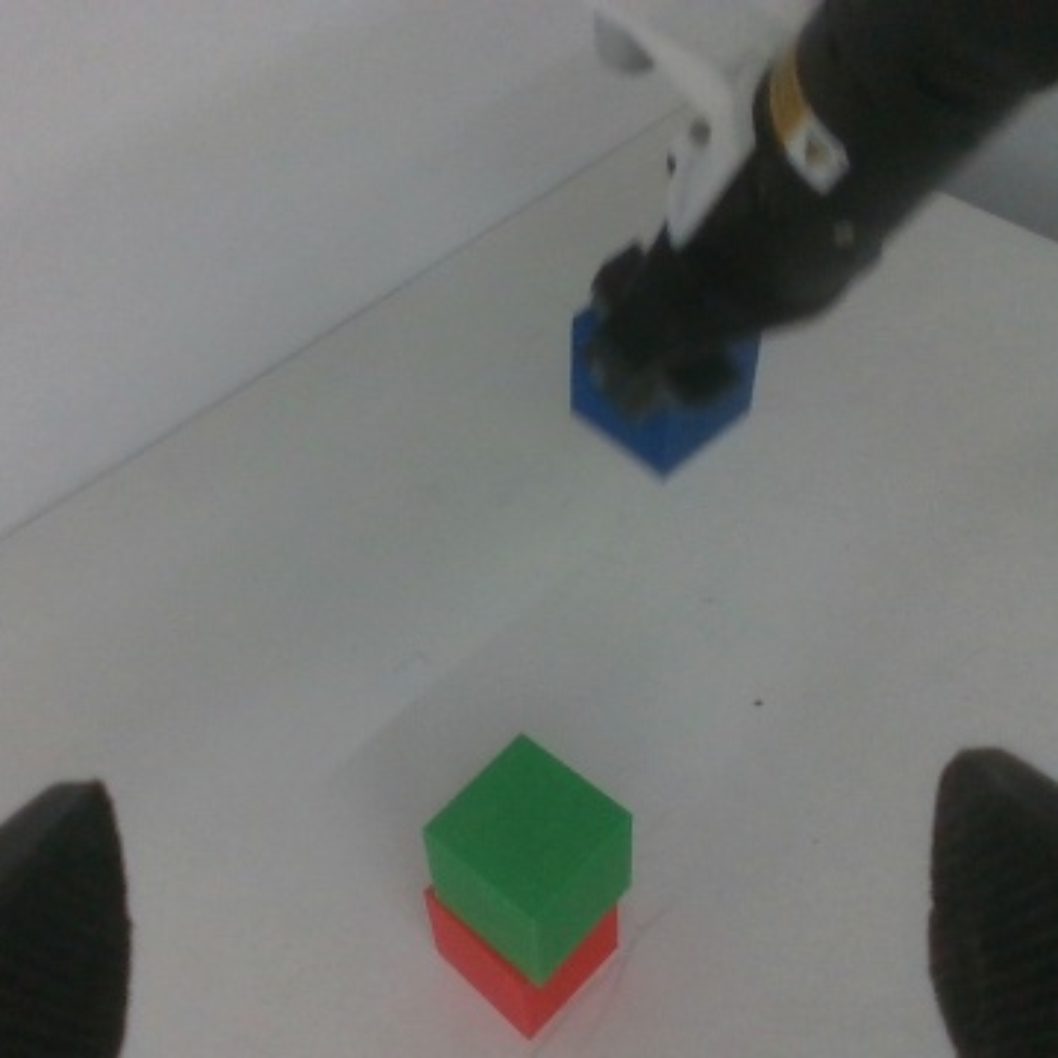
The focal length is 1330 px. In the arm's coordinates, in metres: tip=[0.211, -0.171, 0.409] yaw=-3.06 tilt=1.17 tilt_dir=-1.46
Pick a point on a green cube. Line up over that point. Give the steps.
Green cube: pixel (533, 836)
Where the gripper would land: below the image
Offset right in the image ≈ -0.018 m
Offset up in the image ≈ 0.169 m
Image right, in the arm's axes = (cos(yaw), sin(yaw)) = (cos(-3.06), sin(-3.06)) = (-0.997, -0.082)
Image up, in the arm's axes = (-sin(yaw), cos(yaw)) = (0.082, -0.997)
Move = offset right × image right + offset up × image up = -0.018 × (-0.997, -0.082) + 0.169 × (0.082, -0.997) = (0.032, -0.167) m
Target = tip + move = (0.211, -0.171) + (0.032, -0.167) = (0.243, -0.338) m
Length of the move = √(0.032² + (-0.167)²) = 0.170 m
Lined up already (within 0.02 m)? 0.170 ≥ 0.02, so no
